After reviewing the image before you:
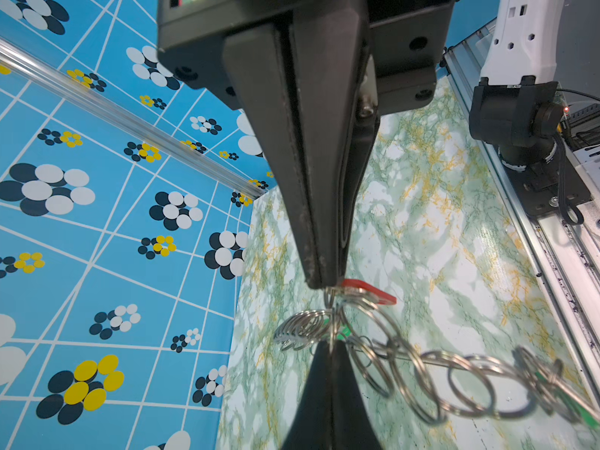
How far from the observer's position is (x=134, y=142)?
74.5 cm

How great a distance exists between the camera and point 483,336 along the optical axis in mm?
321

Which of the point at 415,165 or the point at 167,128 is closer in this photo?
the point at 415,165

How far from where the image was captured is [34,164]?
1.955 feet

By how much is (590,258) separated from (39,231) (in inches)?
36.27

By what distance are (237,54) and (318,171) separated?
0.134 feet

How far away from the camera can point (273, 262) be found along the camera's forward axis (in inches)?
28.51

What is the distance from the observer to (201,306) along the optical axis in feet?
2.461

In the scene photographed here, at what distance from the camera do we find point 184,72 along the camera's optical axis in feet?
0.309

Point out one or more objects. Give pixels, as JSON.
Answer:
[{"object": "silver wire rings", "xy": [431, 383]}]

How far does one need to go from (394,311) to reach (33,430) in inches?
25.19

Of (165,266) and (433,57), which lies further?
(165,266)

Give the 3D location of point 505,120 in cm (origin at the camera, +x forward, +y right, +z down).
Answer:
(26.7, 24.6, -11.7)

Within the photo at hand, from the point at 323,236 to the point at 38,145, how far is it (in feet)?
2.593

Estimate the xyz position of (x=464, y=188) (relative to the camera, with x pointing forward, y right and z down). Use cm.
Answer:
(40.0, 28.4, -6.0)

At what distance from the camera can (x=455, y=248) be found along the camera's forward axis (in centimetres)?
38.2

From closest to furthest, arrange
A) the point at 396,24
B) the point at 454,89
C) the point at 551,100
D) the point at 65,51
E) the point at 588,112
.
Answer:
the point at 396,24 < the point at 551,100 < the point at 588,112 < the point at 454,89 < the point at 65,51

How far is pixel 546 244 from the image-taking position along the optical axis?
300 mm
